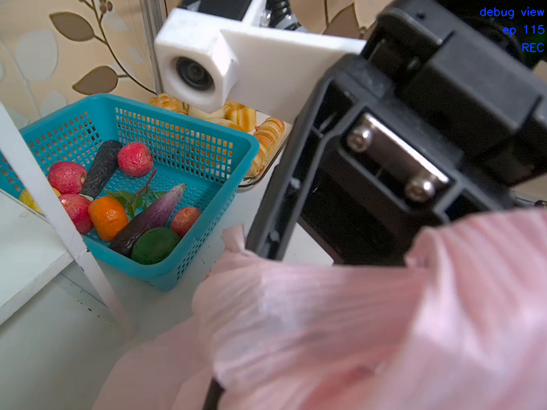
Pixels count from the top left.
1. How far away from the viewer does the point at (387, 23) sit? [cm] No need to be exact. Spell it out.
eight centimetres
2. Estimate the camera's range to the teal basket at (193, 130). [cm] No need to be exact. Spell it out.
forty-four centimetres
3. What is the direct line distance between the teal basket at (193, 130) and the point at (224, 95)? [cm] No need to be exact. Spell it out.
thirty-four centimetres
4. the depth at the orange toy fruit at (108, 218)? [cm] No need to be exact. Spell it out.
thirty-four centimetres
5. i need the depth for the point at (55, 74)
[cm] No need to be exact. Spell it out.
forty-five centimetres
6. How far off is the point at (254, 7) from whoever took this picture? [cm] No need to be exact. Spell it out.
eleven centimetres
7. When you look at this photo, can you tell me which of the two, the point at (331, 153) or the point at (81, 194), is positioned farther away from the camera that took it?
the point at (81, 194)
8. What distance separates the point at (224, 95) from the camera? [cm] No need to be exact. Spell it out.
twelve centimetres
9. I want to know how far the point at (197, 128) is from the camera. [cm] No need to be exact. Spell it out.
forty-three centimetres
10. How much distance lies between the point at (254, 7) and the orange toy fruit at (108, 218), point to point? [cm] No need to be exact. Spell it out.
thirty-three centimetres
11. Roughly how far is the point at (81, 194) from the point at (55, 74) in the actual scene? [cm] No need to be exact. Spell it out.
twenty-three centimetres
